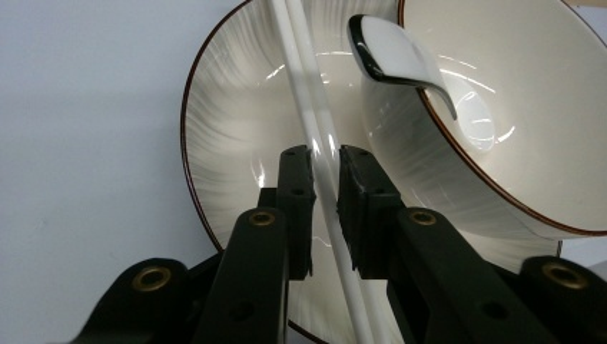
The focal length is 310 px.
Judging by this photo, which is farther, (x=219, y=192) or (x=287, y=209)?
(x=219, y=192)

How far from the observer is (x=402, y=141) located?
0.102 meters

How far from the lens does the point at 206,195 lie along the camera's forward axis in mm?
110

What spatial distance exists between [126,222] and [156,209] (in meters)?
0.012

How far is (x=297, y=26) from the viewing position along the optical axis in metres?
0.131

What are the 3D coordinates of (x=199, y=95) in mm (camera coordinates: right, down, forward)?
(-41, -30, 123)

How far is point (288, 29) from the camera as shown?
0.130 m

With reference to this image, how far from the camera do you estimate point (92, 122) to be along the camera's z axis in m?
0.134

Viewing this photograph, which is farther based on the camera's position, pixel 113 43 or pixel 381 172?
pixel 113 43

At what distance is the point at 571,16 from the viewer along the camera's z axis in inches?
5.39

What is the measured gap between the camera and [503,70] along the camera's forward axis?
0.154 meters

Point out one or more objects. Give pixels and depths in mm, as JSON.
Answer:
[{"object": "white chopsticks", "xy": [315, 136], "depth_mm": 115}, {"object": "shiny round bowl", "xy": [517, 129], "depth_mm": 153}, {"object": "spoon", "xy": [397, 53], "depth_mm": 71}, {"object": "plate", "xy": [222, 144], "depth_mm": 132}]

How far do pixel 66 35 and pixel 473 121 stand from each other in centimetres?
20.3

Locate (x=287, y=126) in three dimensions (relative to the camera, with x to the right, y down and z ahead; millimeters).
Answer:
(-8, -22, 153)

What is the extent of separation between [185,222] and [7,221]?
61mm

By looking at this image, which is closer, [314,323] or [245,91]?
[314,323]

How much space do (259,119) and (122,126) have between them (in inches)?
2.39

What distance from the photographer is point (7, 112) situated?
126 millimetres
